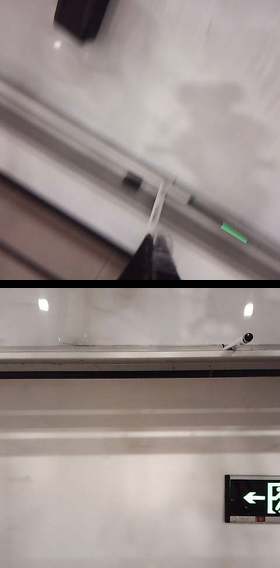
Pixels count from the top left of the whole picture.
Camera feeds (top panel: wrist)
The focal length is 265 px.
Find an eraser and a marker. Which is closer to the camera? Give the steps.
Eraser: pixel (82, 16), depth ≈ 32.8 cm
Marker: pixel (158, 206), depth ≈ 43.5 cm
Compare the depths: 32.8 < 43.5
Closer: eraser
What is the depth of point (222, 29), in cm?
30.3
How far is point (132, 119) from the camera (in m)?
0.440
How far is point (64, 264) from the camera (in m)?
1.245
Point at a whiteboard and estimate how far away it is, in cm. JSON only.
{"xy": [266, 87], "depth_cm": 31.9}
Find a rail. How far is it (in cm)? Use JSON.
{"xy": [91, 158], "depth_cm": 48.6}
